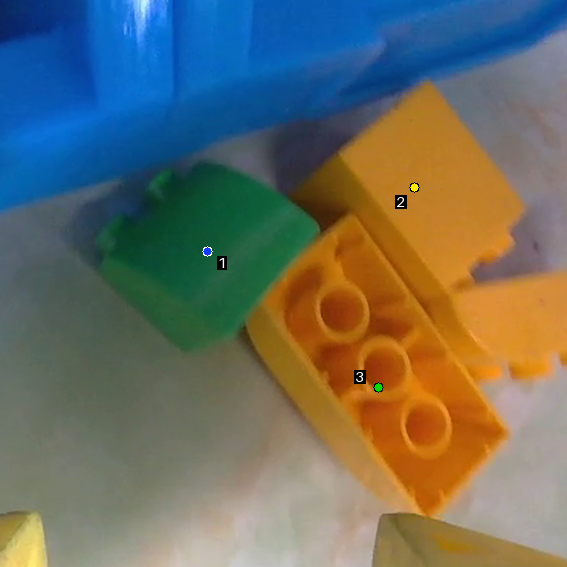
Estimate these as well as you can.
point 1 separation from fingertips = 49 mm
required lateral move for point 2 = right
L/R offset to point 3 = right by 38 mm
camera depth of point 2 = 131 mm
